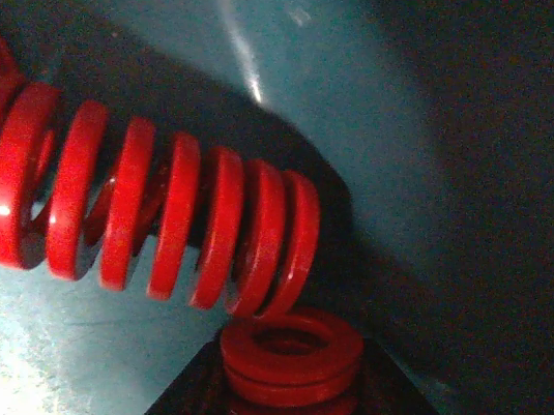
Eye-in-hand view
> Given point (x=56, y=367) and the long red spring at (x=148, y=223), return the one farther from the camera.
Point (x=56, y=367)
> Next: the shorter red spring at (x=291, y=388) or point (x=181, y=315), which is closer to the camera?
The shorter red spring at (x=291, y=388)
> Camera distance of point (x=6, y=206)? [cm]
5.2 centimetres
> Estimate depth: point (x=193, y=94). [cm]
8.1 centimetres
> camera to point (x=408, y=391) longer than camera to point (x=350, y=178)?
No
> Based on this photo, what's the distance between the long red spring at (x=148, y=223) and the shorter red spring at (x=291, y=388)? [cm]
3.8 centimetres
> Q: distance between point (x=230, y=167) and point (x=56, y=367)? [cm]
6.1 centimetres
